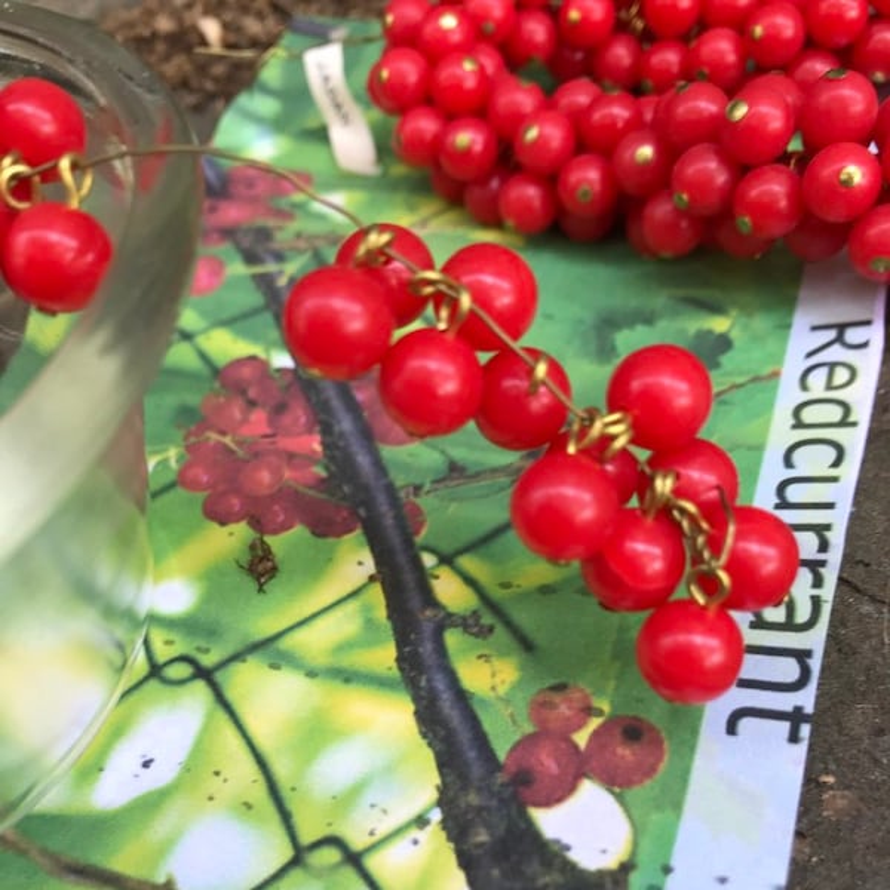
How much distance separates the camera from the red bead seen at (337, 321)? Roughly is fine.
5 inches
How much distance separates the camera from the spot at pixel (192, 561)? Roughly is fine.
6 inches
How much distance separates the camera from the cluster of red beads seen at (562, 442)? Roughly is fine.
5 inches
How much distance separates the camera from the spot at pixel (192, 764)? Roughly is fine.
6 inches
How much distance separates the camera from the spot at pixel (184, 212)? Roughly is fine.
5 inches
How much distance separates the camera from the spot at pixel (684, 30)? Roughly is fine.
8 inches
